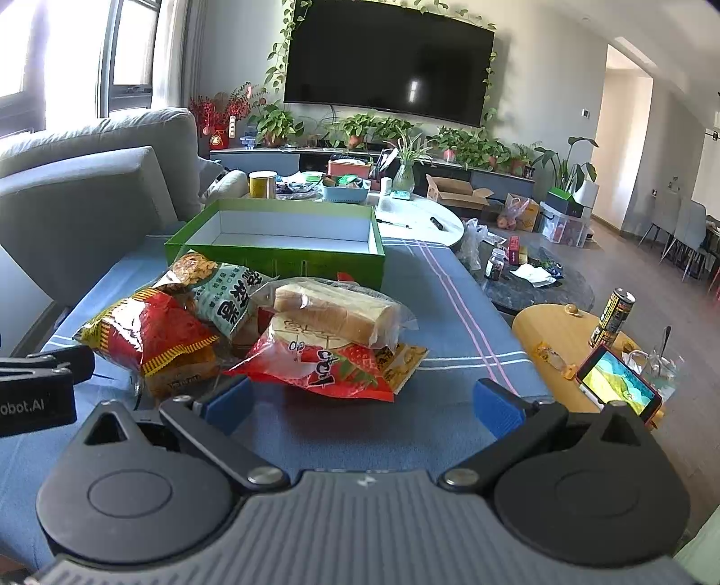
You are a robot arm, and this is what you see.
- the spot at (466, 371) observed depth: 31.5 cm
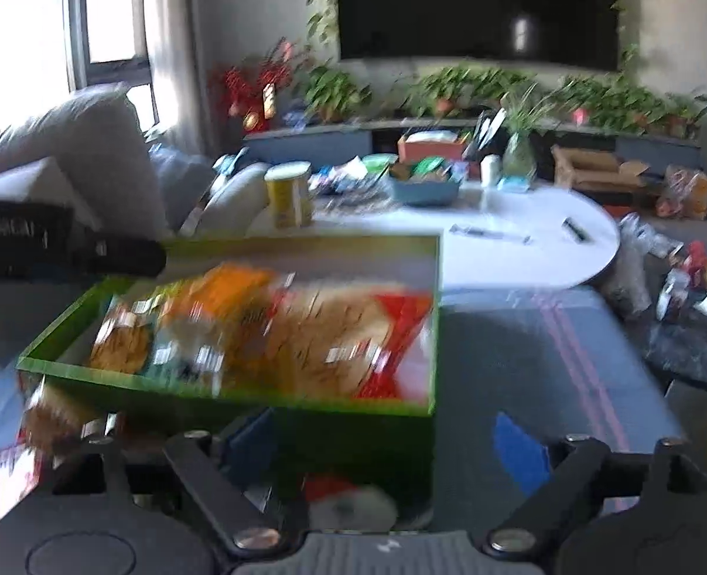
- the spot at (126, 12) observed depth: 155.7 cm
